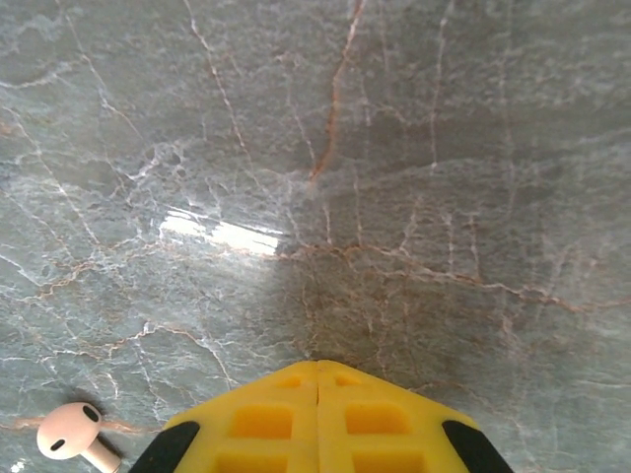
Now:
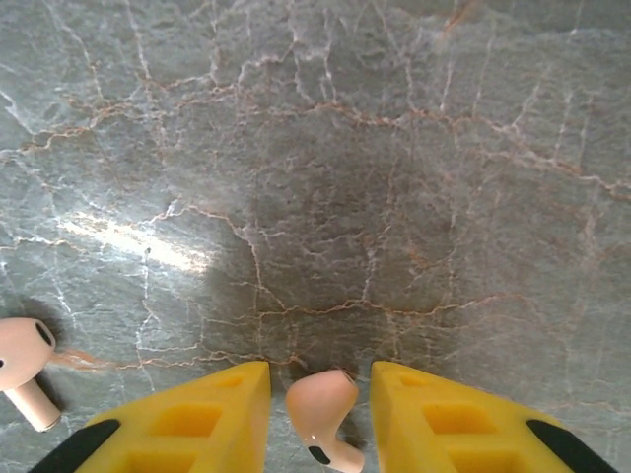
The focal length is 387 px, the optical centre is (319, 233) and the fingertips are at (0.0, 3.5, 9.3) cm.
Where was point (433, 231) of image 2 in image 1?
[355, 336]
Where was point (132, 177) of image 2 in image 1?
[112, 309]
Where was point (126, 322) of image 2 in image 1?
[144, 403]
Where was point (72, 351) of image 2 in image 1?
[115, 421]
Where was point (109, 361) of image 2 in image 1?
[142, 427]
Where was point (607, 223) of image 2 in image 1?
[525, 322]
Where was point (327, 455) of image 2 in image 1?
out of view
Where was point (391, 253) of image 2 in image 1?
[325, 354]
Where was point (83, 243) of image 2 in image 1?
[96, 353]
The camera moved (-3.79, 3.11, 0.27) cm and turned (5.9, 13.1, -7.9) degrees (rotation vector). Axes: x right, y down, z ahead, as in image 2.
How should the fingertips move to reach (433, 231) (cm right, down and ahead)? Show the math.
Match in image 1: (355, 336)
Lens distortion: small
Corrected for the turn = (355, 336) rotated by (-5.9, -13.1, 7.9) degrees = (248, 379)
Parallax in x = 248 − 433 = -185 px
Pixels from centre = 248 − 319 = -71 px
Depth = (focal length × move right − pixels from centre × move ahead) / parallax = (387 × (-3.79) − (-71) × 0.27) / (-185) = (-1466.73 − (-19.17)) / (-185) = -1447.56 / (-185) = 7.8 cm
Right of the camera = (x − centre x) × depth / focal length = (433 − 319) × 7.8 / 387 = 2.3 cm
Down from the camera = (y − centre y) × depth / focal length = (231 − 233) × 7.8 / 387 = 0.0 cm
From the fingertips = (right, down, depth) − fingertips = (2.3, 0.0, 7.8) − (0.0, 3.5, 9.3) = (2.3, -3.5, -1.5) cm
Is that point where the fingertips would close? no
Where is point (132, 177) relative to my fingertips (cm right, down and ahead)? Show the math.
Match in image 1: (112, 309)
Lens distortion: small
Corrected for the turn = (112, 309) rotated by (-5.9, -13.1, 7.9) degrees = (-42, 327)
Parallax in x = -42 − 132 = -174 px
Pixels from centre = -42 − 319 = -361 px
Depth = (focal length × move right − pixels from centre × move ahead) / parallax = (387 × (-3.79) − (-361) × 0.27) / (-174) = (-1466.73 − (-97.47)) / (-174) = -1369.26 / (-174) = 7.9 cm
Right of the camera = (x − centre x) × depth / focal length = (132 − 319) × 7.9 / 387 = -3.8 cm
Down from the camera = (y − centre y) × depth / focal length = (177 − 233) × 7.9 / 387 = -1.1 cm
From the fingertips = (right, down, depth) − fingertips = (-3.8, -1.1, 7.9) − (0.0, 3.5, 9.3) = (-3.8, -4.6, -1.4) cm
Is that point where the fingertips would close? no
